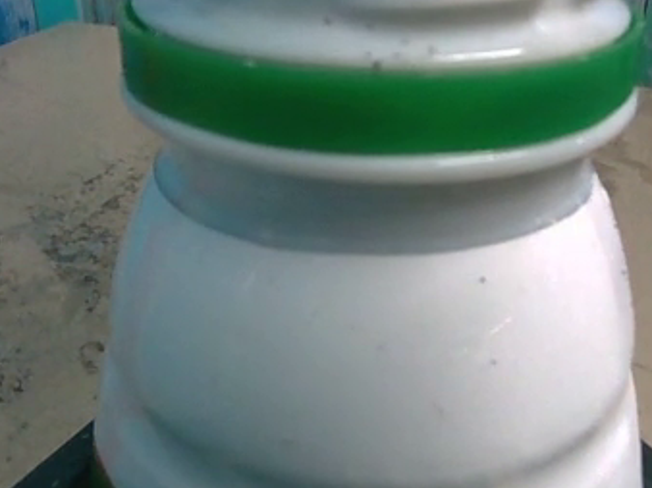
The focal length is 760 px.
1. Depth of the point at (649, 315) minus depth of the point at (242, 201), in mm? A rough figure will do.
about 274 mm
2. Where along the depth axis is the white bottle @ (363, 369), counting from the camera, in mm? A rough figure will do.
about 60 mm
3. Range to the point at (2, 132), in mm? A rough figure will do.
about 517 mm
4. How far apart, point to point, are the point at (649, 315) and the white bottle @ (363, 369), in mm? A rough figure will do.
about 311 mm
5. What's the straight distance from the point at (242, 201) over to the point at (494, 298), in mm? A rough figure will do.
about 22 mm
